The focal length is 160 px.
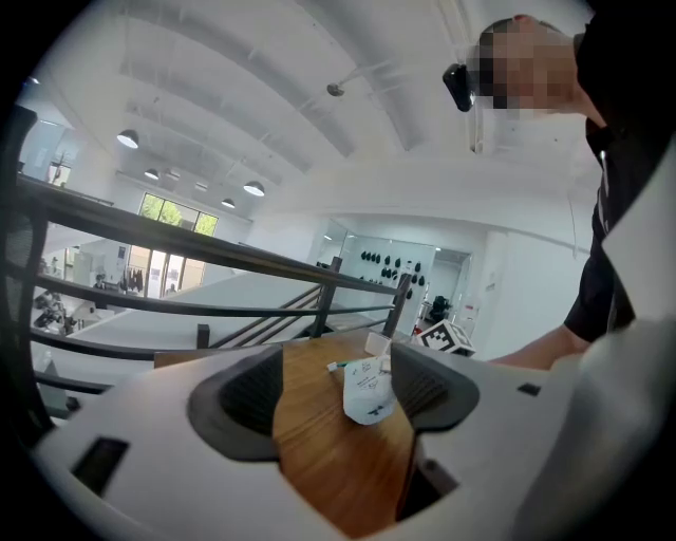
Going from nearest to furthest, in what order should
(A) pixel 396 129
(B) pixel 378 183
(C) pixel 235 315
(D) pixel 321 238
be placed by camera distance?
(C) pixel 235 315, (A) pixel 396 129, (B) pixel 378 183, (D) pixel 321 238

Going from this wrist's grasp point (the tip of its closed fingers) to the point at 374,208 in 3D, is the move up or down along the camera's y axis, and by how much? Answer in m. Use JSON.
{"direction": "up", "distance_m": 1.087}

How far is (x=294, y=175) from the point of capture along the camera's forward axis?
15.018ft

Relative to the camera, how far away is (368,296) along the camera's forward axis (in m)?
4.510

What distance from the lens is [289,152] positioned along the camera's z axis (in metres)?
3.609

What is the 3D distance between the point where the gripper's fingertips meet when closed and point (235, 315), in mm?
575

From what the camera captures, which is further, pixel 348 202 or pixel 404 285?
pixel 348 202

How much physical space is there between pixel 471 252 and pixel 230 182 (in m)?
8.046

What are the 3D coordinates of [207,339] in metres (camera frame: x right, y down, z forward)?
(-1.580, 0.884, 1.505)

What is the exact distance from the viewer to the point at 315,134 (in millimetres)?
2846

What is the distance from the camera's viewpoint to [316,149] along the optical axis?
3349 millimetres

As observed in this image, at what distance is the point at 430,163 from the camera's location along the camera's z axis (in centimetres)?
216.6

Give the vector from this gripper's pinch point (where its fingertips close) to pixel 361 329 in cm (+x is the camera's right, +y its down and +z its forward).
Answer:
(13.5, 31.9, 79.7)

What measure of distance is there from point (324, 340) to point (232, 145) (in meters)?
5.398

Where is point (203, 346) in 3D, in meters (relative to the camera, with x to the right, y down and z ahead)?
(-1.638, 0.965, 1.469)

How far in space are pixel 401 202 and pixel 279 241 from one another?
11.850ft

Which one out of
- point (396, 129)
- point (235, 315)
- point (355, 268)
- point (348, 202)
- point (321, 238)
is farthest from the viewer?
point (355, 268)

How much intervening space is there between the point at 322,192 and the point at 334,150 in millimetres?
1059

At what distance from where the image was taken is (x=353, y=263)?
501.4 centimetres

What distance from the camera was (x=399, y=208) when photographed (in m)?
2.380

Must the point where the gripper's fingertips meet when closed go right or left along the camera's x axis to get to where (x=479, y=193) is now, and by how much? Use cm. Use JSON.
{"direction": "right", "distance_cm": 196.5}

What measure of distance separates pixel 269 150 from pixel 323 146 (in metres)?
1.559

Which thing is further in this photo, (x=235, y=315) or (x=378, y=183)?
(x=378, y=183)

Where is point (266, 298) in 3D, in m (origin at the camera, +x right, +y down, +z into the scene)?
(-1.031, 0.457, 2.161)

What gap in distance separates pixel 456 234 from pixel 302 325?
153.39 inches

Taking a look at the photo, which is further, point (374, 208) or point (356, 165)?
point (356, 165)

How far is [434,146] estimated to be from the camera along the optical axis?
2145 millimetres
